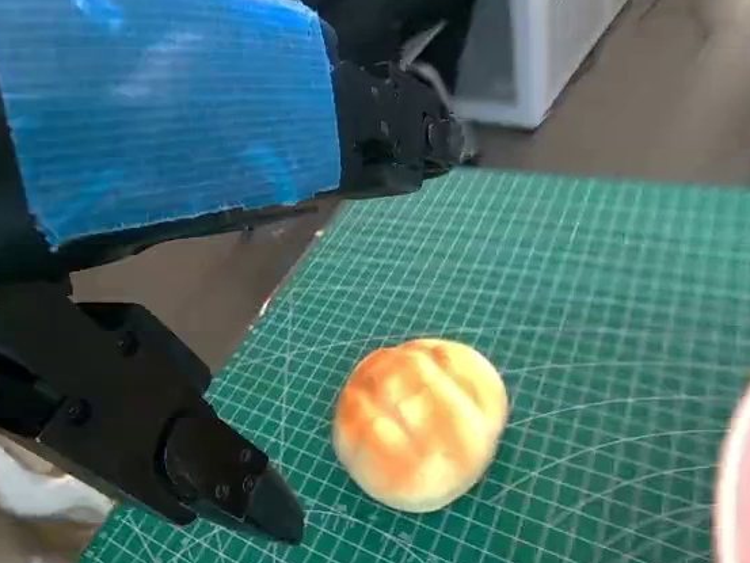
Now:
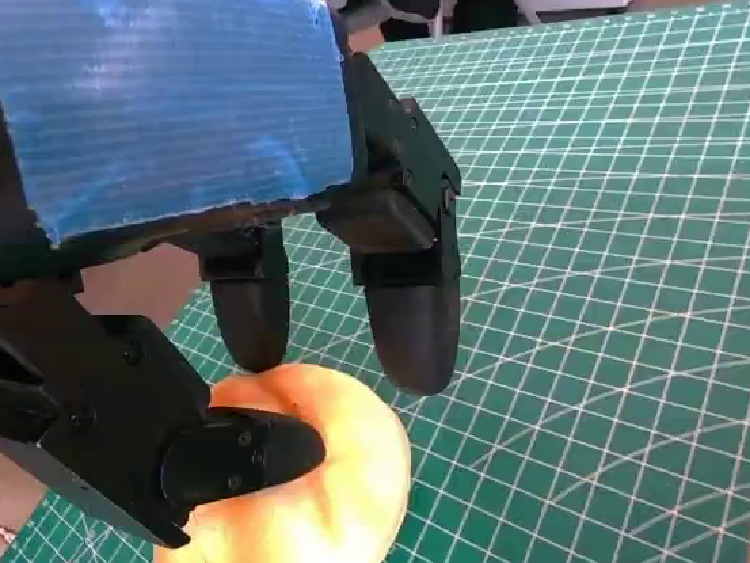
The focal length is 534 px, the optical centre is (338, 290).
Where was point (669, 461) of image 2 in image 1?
[624, 498]
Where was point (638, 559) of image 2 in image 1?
[610, 562]
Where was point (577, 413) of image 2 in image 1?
[562, 464]
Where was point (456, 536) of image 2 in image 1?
[484, 551]
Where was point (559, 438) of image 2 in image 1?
[552, 482]
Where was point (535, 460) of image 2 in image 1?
[536, 497]
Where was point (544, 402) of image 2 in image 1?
[539, 456]
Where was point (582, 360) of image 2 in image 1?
[564, 428]
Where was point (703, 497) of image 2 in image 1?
[647, 520]
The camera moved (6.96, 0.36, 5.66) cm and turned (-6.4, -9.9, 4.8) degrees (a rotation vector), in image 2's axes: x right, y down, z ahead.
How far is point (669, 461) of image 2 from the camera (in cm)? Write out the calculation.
In image 1: (624, 498)
Lens distortion: small
With the camera's turn undone = (624, 498) rotated by (6.4, 9.9, -4.8) degrees = (759, 422)
Parallax in x = 759 − 669 = 90 px
Pixels from centre = 759 − 338 = 421 px
Depth = (focal length × move right − pixels from centre × move ahead) / parallax = (534 × 6.96 − 421 × 5.66) / 90 = (3716.64 − 2382.86) / 90 = 1333.78 / 90 = 14.8 cm
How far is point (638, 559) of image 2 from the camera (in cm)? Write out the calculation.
In image 1: (610, 562)
Lens distortion: small
With the camera's turn undone = (610, 562) rotated by (6.4, 9.9, -4.8) degrees = (743, 488)
Parallax in x = 743 − 638 = 105 px
Pixels from centre = 743 − 338 = 405 px
Depth = (focal length × move right − pixels from centre × move ahead) / parallax = (534 × 6.96 − 405 × 5.66) / 105 = (3716.64 − 2292.3) / 105 = 1424.34 / 105 = 13.6 cm
